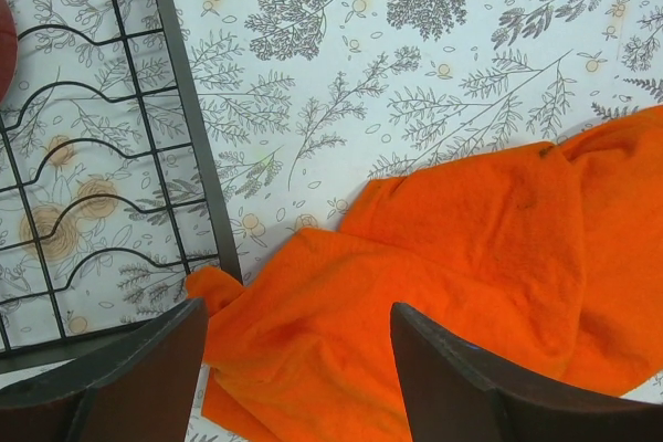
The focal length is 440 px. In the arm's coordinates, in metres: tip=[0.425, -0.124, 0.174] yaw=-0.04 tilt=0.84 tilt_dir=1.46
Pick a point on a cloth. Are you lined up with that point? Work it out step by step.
Cloth: at (526, 248)
Where the gripper would land if lowered straight down: (284, 281)
Offset right in the picture ≈ 0.157 m
Offset up in the picture ≈ 0.020 m
Picture right, in the arm's axes = (cos(yaw), sin(yaw)) = (cos(-0.04), sin(-0.04)) = (0.999, -0.040)
Picture up, in the arm's axes = (-sin(yaw), cos(yaw)) = (0.040, 0.999)
Move = offset right · picture right + offset up · picture up = 0.157 · (0.999, -0.040) + 0.020 · (0.040, 0.999) = (0.158, 0.014) m
New position = tip + move = (0.425, -0.124) + (0.158, 0.014) = (0.583, -0.110) m
Distance to move = √(0.158² + 0.014²) = 0.159 m
Lined up (within 0.02 m)? 0.159 ≥ 0.02, so no
